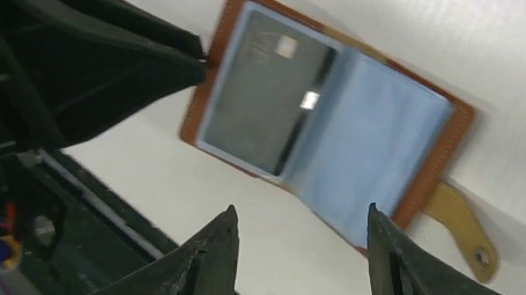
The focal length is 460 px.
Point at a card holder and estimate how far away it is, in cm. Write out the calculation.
Position in the image: (298, 104)
Edges: (209, 57), (435, 188)
Span in pixels = √((435 − 209)² + (188 − 57)²) = 261 px
Actual span ≈ 15.1 cm
Distance = focal length × actual span ÷ span in pixels = 460 × 15.1 ÷ 261 = 26.6 cm
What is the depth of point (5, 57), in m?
0.174
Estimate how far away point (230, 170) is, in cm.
31.8
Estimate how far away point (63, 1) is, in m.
0.204
